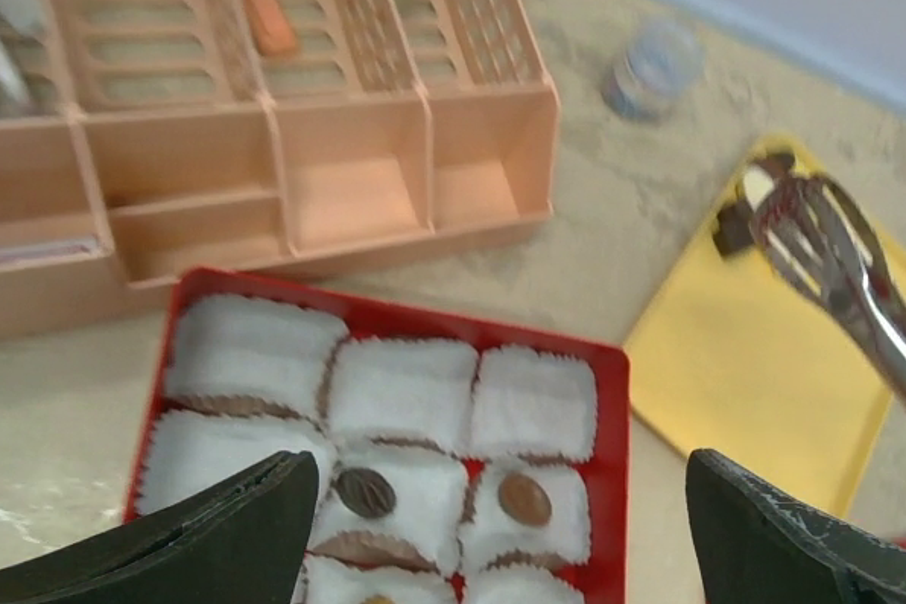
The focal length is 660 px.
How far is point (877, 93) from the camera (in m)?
0.66
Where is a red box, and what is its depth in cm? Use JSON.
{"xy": [373, 317], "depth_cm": 36.3}
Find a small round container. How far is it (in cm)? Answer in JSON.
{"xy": [654, 70], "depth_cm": 48.0}
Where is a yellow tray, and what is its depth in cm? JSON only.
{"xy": [757, 387], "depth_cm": 50.1}
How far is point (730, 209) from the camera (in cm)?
51.1
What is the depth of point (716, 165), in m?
0.54
